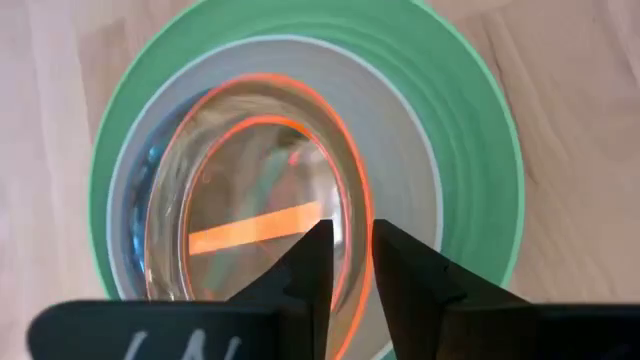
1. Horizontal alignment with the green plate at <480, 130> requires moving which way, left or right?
right
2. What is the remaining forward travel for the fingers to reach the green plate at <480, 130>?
approx. 0.065 meters
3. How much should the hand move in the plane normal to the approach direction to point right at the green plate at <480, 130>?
right 0.069 meters; up 0.025 meters
